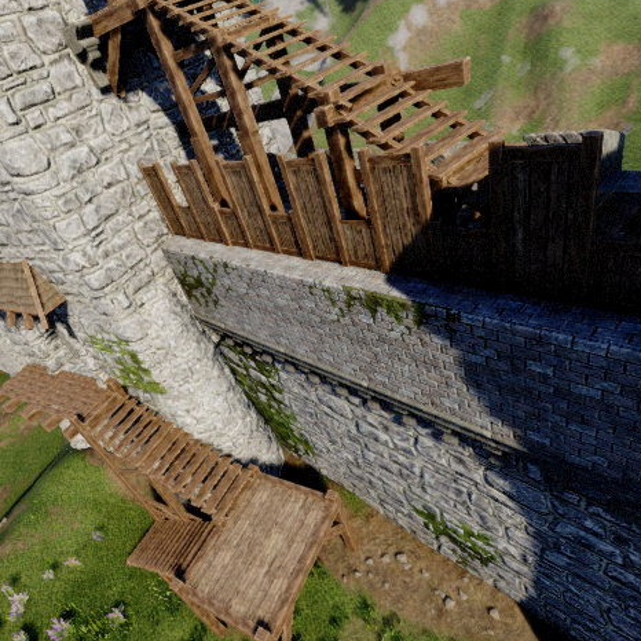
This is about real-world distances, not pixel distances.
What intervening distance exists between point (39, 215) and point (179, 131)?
16.4 ft

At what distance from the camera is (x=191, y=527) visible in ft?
46.4

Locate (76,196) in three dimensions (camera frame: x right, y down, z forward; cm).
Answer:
(-608, -307, 1057)

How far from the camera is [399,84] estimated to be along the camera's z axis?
8.36 meters

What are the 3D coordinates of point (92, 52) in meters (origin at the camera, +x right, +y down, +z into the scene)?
(-5.50, -6.42, 10.41)

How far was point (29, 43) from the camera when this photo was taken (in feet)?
31.1

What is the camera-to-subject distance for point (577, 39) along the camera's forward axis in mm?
52767

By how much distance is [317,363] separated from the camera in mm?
10525

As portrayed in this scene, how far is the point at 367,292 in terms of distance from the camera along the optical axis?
7832 millimetres

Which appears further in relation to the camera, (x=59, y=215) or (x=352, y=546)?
(x=352, y=546)

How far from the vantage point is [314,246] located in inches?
358

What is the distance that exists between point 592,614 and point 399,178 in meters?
10.4

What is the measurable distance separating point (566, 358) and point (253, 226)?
6855 millimetres

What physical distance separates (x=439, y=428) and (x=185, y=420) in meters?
8.56

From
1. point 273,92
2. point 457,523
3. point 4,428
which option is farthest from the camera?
point 273,92

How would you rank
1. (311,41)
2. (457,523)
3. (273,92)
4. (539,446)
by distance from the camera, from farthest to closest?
(273,92) → (457,523) → (311,41) → (539,446)

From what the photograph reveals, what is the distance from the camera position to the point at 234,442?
14.9m

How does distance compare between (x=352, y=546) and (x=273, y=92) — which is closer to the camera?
(x=352, y=546)

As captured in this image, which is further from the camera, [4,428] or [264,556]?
[4,428]

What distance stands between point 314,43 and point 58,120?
6227 millimetres

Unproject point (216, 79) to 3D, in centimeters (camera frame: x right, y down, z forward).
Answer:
(-345, -788, 1448)

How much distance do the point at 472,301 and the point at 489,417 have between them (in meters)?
2.16

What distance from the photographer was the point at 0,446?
23.9 m
